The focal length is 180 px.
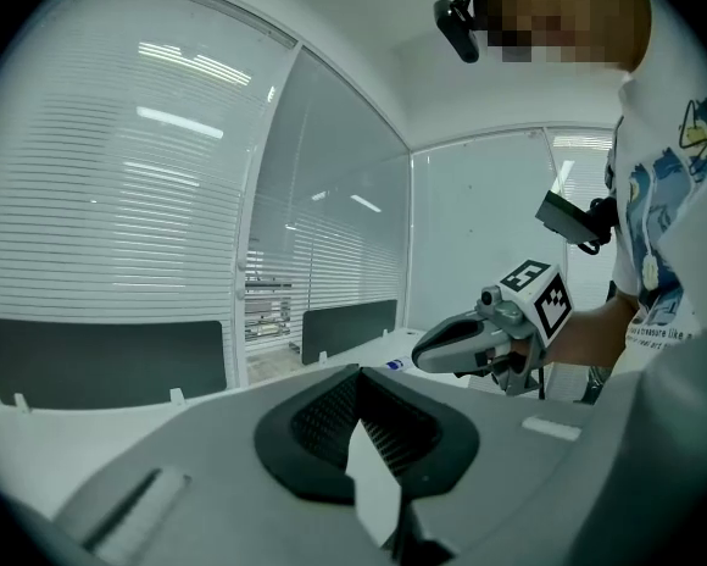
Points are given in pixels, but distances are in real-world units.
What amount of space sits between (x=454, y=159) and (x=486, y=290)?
153.7 cm

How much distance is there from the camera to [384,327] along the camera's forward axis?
3.832ft

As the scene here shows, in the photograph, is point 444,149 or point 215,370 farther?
point 444,149

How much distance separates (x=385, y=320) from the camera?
1177 mm

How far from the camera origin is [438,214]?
1.297m

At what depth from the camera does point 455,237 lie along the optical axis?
3.996 feet

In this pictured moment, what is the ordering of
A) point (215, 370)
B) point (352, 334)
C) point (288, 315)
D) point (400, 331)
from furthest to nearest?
1. point (400, 331)
2. point (352, 334)
3. point (288, 315)
4. point (215, 370)

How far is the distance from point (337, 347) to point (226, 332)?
49.0 cm

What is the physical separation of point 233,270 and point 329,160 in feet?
2.194

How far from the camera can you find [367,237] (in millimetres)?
1043

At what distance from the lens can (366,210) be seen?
3.353 ft

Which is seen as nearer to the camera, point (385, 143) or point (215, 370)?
point (215, 370)

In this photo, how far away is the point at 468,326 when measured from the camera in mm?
205

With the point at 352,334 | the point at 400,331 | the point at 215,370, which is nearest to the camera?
the point at 215,370

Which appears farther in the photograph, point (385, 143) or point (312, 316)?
point (385, 143)

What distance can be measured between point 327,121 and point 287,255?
0.726 meters

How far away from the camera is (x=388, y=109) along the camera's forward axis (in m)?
1.134

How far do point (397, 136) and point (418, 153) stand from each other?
24.6 centimetres

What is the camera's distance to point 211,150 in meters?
0.418

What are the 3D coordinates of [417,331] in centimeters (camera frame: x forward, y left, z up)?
(131.4, -47.7, -36.3)

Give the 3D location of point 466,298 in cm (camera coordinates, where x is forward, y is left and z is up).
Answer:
(116.7, -78.8, -11.1)

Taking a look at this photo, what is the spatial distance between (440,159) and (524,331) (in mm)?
1636

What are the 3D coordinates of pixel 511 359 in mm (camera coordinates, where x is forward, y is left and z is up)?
(164, -180, -89)
